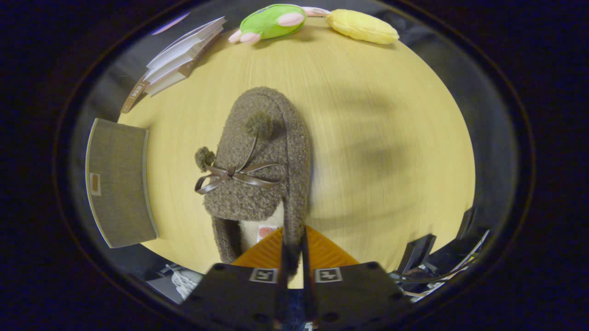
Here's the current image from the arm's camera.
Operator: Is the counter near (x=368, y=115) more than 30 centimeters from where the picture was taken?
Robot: no
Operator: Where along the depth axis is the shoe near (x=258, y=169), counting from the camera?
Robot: 10.1 centimeters
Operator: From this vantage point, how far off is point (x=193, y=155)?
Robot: 18.6 centimeters
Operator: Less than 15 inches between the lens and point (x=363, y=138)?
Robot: yes
